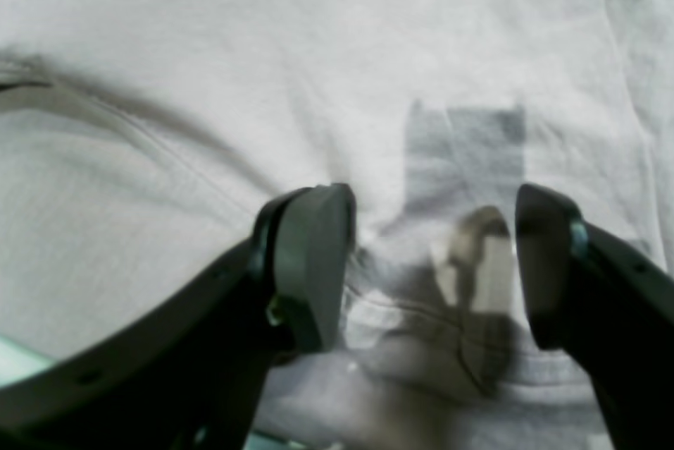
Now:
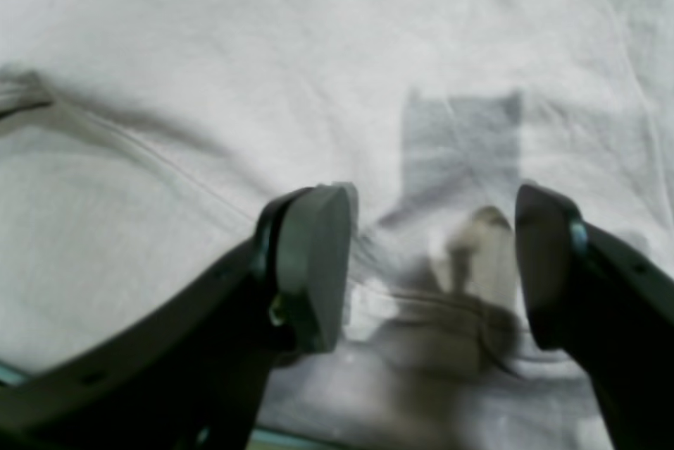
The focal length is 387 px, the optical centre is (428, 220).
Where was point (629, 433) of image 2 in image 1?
on the gripper
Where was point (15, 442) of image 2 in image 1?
on the gripper
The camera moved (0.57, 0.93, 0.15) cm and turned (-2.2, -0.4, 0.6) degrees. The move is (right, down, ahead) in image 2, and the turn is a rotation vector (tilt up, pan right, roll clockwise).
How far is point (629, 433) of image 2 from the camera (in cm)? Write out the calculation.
Same point in image 1: it moves with the camera, so can't triangulate
Estimated depth ≈ 7.0 cm
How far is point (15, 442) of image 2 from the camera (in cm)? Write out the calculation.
Same point in image 1: it moves with the camera, so can't triangulate
Estimated depth ≈ 4.0 cm
